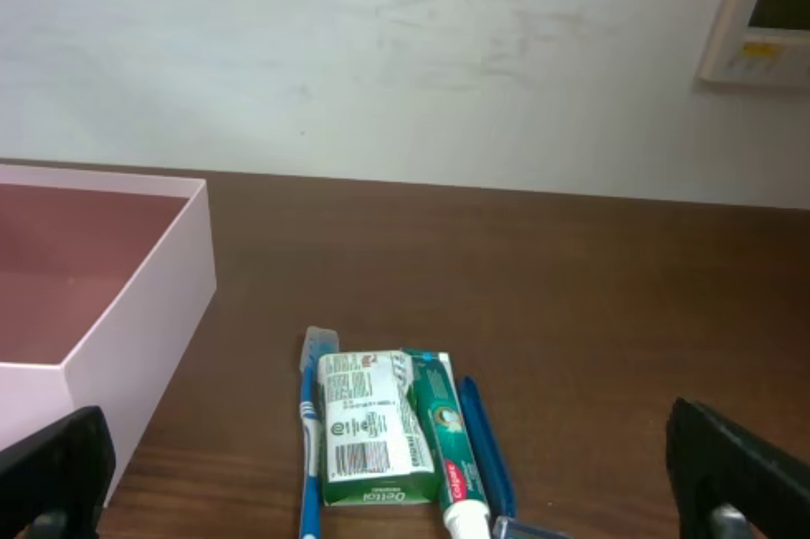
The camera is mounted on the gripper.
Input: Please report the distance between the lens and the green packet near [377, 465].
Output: 10.0 inches
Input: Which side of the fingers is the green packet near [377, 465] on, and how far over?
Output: Right by 0.1 inches
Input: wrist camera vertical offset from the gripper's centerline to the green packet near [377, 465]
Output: Down by 5.2 inches
